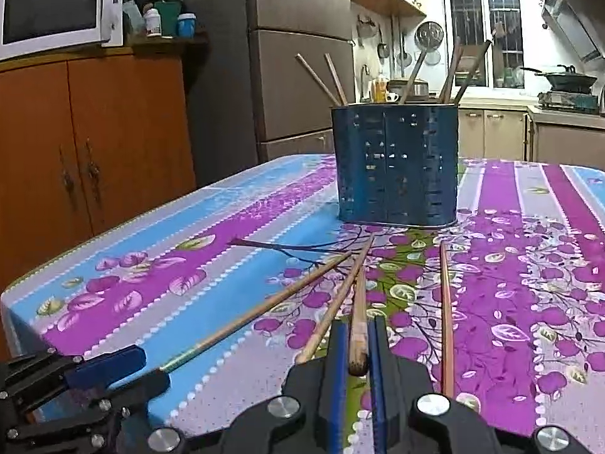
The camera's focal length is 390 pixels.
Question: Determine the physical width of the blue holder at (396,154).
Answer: ~13.9cm

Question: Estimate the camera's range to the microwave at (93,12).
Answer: ~67.9cm

